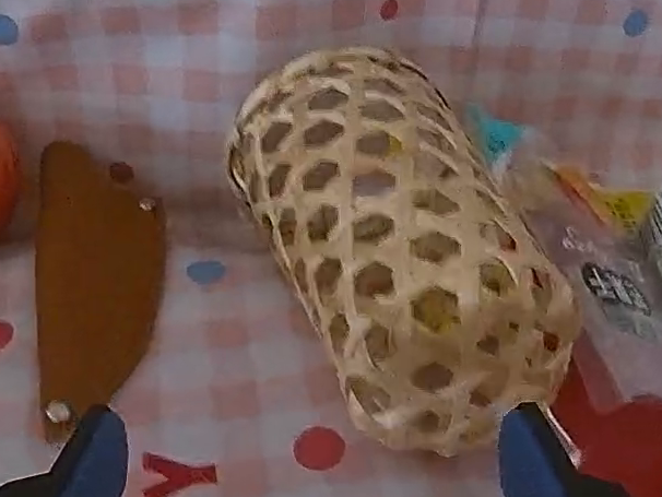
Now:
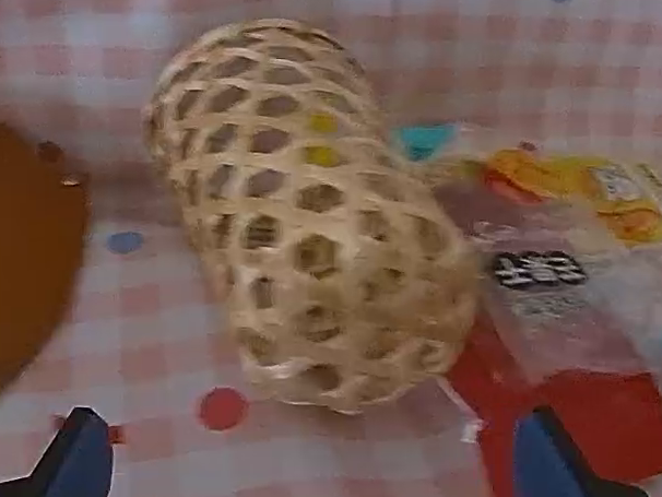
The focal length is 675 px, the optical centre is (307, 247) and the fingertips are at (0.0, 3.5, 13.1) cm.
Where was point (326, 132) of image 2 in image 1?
[429, 174]
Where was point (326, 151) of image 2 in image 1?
[430, 193]
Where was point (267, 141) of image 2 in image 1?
[369, 181]
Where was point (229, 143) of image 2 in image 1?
[328, 182]
